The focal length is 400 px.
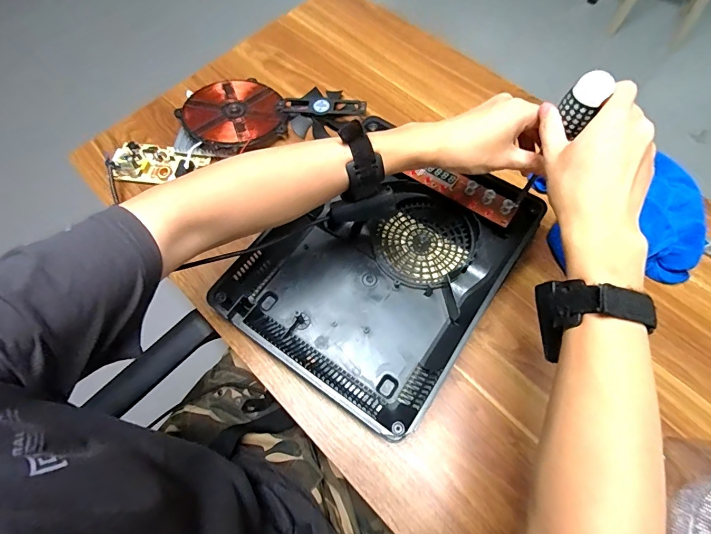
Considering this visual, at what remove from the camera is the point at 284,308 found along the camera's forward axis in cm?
49.1

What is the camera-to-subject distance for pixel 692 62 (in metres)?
1.76

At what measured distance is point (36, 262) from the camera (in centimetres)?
27.6

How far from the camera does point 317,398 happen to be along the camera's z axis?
1.509 feet

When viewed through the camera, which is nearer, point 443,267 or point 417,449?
point 417,449

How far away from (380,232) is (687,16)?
2072mm

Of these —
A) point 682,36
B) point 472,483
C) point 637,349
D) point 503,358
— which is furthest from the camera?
point 682,36

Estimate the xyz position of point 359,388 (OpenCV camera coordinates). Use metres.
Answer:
(0.004, 0.138, 0.450)

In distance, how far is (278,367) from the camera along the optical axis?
1.577 ft

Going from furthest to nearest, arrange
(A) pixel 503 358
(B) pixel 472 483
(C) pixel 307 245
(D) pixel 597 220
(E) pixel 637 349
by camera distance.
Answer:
(C) pixel 307 245
(A) pixel 503 358
(B) pixel 472 483
(D) pixel 597 220
(E) pixel 637 349

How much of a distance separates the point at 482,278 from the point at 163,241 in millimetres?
355

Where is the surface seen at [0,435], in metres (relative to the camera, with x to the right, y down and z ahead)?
(-0.213, 0.101, 0.238)

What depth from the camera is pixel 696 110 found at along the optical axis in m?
1.77

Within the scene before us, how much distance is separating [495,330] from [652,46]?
204.5cm

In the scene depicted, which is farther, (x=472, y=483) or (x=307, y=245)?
(x=307, y=245)

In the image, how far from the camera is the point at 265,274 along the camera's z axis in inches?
20.16

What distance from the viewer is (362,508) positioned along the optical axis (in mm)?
560

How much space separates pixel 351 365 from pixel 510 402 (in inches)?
7.23

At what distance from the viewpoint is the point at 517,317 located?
19.53 inches

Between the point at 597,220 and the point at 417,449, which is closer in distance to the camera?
the point at 597,220

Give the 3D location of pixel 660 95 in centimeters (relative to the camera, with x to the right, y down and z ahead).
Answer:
(140.0, -78.5, 182.0)

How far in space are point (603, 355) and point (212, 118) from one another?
60.3 cm

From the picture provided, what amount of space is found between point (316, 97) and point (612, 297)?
53.1 cm
